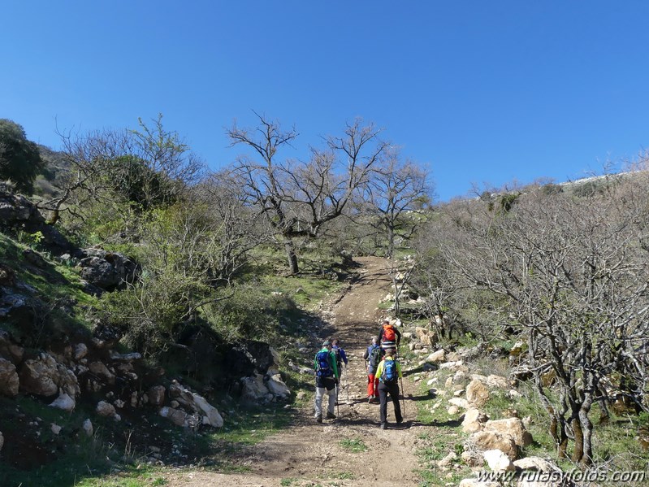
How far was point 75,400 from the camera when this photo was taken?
6160mm

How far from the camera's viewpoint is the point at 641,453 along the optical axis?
6.07 meters

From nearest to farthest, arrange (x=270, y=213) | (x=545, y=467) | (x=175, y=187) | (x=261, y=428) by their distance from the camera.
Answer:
(x=545, y=467), (x=261, y=428), (x=175, y=187), (x=270, y=213)

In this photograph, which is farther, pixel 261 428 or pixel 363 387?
pixel 363 387

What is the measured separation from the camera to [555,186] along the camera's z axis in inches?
1443

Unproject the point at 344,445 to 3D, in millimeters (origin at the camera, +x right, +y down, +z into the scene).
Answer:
(349, 3476, 7168)

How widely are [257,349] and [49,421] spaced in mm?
5867

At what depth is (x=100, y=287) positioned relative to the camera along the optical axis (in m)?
9.19

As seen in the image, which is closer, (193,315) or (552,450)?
(552,450)

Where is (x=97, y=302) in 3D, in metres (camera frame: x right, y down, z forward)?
(-4.52, 1.18, 8.30)

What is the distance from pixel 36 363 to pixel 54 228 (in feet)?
17.7

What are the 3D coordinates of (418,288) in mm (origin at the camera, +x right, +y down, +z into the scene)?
(3763, 1784, 16656)

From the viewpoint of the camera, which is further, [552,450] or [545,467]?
[552,450]

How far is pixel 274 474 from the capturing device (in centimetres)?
581

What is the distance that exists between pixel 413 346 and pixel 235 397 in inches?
260

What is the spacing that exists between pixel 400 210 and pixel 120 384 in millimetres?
30929

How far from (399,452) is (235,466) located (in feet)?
8.84

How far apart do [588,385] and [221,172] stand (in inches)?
888

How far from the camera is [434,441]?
727 centimetres

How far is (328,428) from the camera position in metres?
8.26

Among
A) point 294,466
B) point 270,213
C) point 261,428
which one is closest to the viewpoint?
point 294,466

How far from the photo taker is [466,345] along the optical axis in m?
12.6

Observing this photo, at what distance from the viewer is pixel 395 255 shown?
1261 inches
